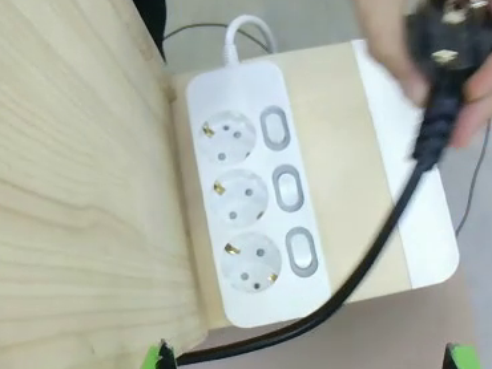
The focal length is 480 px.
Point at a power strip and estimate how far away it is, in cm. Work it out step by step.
Position in the image: (254, 187)
Opposite edges: (229, 65), (281, 320)
Apparent size = √((281 − 229)² + (320 − 65)²) = 260 px
Real size ≈ 17.3 cm
Distance = focal length × real size / apparent size = 480 × 17.3 / 260 = 31.9 cm
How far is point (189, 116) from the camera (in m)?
0.332
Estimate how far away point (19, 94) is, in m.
0.112
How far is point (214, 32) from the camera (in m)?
1.393
